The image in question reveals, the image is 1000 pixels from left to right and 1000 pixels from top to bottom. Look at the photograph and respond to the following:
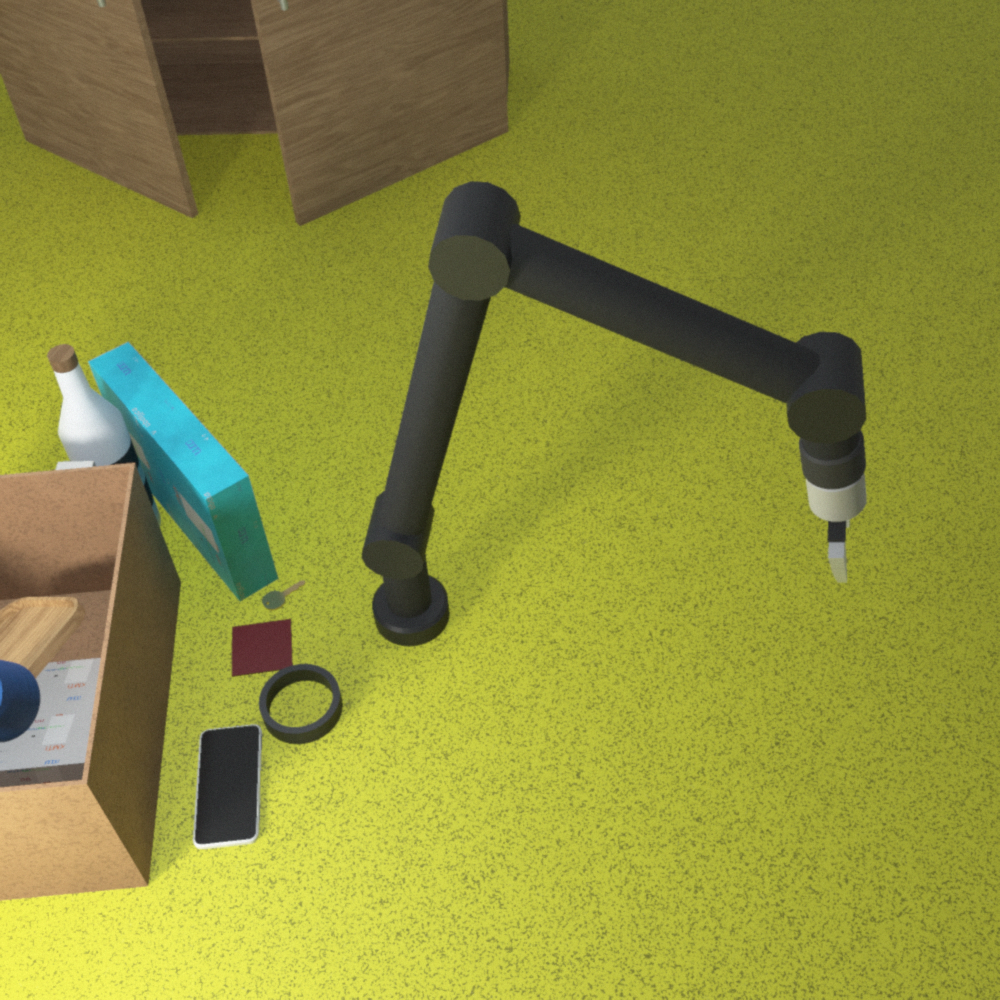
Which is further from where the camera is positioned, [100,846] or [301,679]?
[301,679]

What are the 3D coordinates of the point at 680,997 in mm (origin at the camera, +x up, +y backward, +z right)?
(-479, -1208, 174)

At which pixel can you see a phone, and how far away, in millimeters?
(228, 787), 1369 millimeters

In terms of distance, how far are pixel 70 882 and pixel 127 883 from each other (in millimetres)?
56

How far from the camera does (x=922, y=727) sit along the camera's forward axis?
1.389m

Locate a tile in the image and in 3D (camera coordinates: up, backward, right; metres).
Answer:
(261, 647), at (-0.176, -1.496, -0.284)

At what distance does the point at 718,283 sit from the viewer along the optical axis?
74.88 inches

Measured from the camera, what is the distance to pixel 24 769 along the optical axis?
1.279m

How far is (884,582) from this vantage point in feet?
4.991

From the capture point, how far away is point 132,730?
51.21 inches

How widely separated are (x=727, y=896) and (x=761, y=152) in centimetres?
132.1

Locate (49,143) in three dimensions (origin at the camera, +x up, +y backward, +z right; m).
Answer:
(0.623, -2.194, -0.788)

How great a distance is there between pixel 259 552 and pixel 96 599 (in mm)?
222

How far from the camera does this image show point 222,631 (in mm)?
1517

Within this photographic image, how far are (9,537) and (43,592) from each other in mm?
109

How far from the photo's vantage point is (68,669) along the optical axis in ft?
4.636

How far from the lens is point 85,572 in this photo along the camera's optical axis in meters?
1.533

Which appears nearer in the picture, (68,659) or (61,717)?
(61,717)

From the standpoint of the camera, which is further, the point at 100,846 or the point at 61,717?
the point at 61,717
